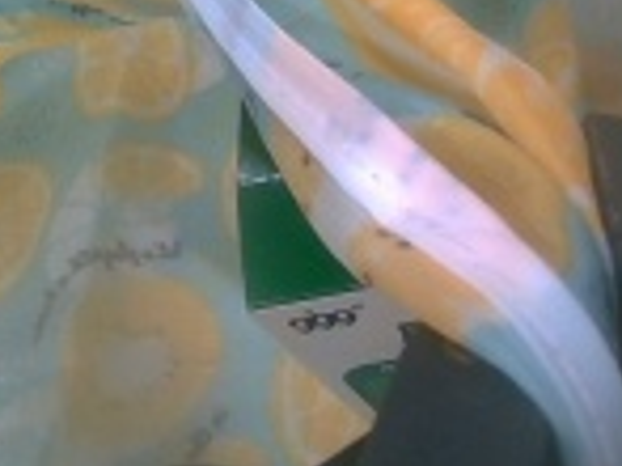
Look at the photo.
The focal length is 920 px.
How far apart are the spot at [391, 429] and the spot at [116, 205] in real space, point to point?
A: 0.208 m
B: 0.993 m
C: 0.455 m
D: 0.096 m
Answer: A: 0.208 m
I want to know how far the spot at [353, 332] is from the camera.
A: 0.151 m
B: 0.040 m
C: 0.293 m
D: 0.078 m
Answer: A: 0.151 m
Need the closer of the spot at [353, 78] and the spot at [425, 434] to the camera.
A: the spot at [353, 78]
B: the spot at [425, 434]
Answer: B: the spot at [425, 434]
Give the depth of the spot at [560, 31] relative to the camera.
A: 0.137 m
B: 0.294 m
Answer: A: 0.137 m
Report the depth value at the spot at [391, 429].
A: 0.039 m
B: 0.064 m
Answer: B: 0.064 m
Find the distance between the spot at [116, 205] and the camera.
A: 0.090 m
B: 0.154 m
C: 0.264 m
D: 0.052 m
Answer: C: 0.264 m
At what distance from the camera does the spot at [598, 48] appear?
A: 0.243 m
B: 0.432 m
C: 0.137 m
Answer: C: 0.137 m
